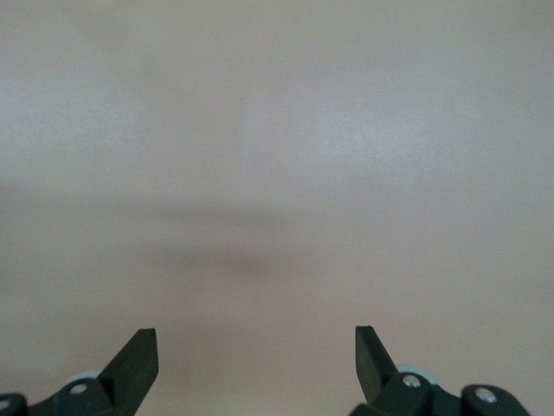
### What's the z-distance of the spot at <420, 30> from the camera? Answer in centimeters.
It's roughly 54.9 centimeters from the lens.

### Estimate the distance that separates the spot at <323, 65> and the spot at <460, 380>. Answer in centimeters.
Just about 62.1 centimeters.

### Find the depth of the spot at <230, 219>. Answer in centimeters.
It's 62.1 centimeters away.

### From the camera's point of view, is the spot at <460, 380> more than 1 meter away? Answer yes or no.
No

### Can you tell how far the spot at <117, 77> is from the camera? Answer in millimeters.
Looks like 610 millimeters.

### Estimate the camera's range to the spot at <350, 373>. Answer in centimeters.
The camera is 63.4 centimeters from the spot at <350, 373>.

